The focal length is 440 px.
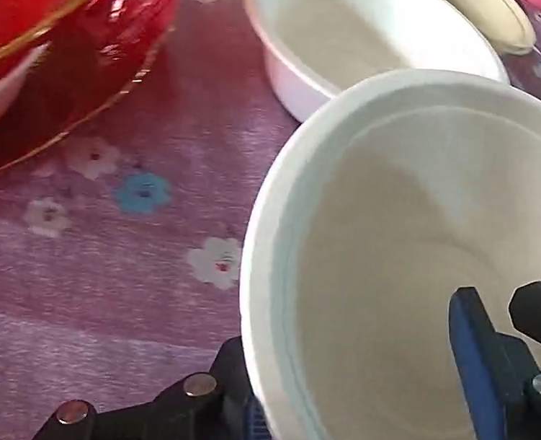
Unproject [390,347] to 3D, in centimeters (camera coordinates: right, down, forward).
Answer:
(3.5, 3.9, 12.8)

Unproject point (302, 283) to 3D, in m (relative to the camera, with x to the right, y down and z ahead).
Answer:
(0.008, 0.015, 0.108)

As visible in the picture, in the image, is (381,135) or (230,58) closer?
(381,135)

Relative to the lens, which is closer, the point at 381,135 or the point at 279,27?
the point at 381,135

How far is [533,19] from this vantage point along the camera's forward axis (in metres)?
0.43

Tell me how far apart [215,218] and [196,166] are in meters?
0.03

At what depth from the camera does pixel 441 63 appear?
0.25m

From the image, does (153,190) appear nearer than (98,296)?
No

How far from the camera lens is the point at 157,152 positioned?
19.2cm

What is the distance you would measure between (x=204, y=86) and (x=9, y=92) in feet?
0.33

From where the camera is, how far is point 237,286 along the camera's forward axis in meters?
0.17

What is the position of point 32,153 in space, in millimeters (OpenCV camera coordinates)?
(-105, -26, 172)

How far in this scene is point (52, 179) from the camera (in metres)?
0.17

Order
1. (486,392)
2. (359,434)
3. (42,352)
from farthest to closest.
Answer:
(42,352)
(359,434)
(486,392)

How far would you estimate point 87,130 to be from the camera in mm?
187

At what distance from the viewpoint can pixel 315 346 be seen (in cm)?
11.1

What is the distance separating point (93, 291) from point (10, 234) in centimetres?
4.2

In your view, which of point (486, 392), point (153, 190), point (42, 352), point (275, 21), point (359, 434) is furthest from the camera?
point (275, 21)

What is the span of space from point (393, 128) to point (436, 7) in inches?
6.91

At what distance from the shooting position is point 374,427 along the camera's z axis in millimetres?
112

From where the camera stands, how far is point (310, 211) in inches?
4.10

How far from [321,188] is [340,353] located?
4.6cm

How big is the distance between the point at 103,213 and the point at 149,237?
0.02m
